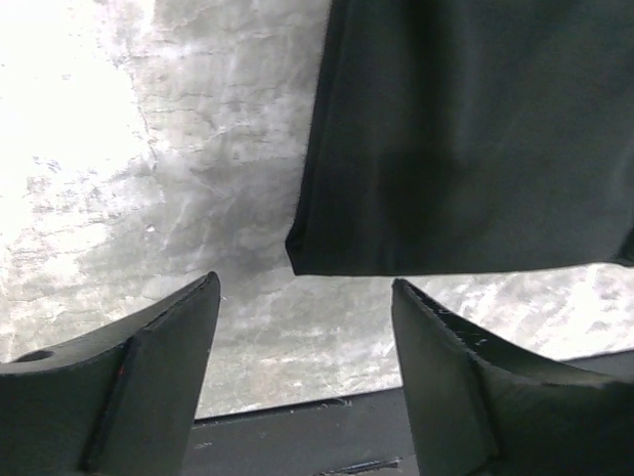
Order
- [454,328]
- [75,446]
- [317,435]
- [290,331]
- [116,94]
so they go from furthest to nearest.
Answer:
[317,435], [290,331], [116,94], [454,328], [75,446]

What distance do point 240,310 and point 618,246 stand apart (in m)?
0.201

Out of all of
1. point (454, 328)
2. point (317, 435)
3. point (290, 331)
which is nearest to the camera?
point (454, 328)

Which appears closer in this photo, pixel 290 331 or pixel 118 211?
pixel 118 211

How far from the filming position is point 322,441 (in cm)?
24.4

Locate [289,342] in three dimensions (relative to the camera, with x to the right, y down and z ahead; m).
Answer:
(-0.014, 0.052, 0.200)

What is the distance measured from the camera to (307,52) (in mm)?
133

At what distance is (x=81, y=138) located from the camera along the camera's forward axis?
0.130 meters

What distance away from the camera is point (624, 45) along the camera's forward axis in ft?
0.478

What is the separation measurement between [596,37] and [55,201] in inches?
7.93

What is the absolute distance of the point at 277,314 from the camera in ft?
0.619

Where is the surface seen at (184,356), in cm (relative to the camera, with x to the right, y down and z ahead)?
(-3.7, 3.4, 11.3)

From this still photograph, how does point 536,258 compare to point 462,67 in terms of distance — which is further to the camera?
point 536,258

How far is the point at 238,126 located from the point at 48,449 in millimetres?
107

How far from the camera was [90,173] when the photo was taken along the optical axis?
5.37 inches

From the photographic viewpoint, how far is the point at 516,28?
13.6 cm

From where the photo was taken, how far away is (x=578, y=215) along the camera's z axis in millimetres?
192

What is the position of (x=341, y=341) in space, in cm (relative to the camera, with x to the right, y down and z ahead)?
(1.3, 5.4, 20.8)

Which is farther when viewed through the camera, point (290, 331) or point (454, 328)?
point (290, 331)

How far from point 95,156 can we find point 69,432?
3.86 inches

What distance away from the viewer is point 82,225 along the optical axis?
0.145m

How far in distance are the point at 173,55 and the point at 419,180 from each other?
0.101 meters

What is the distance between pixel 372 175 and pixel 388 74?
0.124 feet
